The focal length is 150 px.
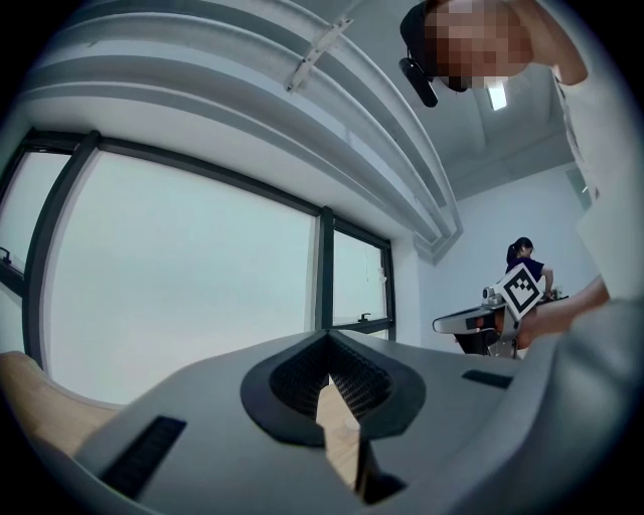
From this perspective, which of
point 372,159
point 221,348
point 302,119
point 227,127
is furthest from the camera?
point 372,159

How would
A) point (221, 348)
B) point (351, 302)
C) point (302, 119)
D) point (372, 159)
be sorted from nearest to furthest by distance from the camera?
point (221, 348), point (302, 119), point (372, 159), point (351, 302)

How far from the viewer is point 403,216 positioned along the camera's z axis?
4.744 feet

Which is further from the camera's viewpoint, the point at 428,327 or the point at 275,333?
the point at 428,327

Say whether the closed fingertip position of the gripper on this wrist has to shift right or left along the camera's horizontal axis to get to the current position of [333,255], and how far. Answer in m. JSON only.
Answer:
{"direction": "right", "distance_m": 0.066}

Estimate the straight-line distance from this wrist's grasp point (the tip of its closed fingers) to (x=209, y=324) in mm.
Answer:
771

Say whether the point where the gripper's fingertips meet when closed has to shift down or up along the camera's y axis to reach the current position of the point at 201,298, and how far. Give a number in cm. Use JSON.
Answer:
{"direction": "down", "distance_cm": 15.4}

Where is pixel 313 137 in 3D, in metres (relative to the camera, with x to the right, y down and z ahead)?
(-0.058, -0.713, 0.789)

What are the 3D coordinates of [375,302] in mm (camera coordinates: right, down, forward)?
(508, 462, 1380)

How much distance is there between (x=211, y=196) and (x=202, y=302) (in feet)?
1.854

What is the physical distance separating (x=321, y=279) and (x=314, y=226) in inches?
16.16

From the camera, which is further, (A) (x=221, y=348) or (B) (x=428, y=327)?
(B) (x=428, y=327)

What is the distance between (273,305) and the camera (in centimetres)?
81.0

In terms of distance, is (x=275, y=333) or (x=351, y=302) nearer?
(x=275, y=333)

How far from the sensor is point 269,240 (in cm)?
88.2

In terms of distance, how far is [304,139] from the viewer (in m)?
0.780

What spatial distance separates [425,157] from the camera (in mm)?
815

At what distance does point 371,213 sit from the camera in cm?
117.3

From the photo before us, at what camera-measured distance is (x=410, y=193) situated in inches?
47.78

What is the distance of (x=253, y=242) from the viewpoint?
2.678ft

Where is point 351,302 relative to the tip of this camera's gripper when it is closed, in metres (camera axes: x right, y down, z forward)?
(0.223, 0.333, 1.068)

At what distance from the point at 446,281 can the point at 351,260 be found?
1620 millimetres

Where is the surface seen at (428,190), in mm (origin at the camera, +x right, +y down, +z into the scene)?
(949, -577, 1153)

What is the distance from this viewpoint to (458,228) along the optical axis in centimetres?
168.4

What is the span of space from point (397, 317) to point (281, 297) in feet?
3.913

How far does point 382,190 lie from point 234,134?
45.37 inches

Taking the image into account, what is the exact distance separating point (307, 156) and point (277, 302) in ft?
2.732
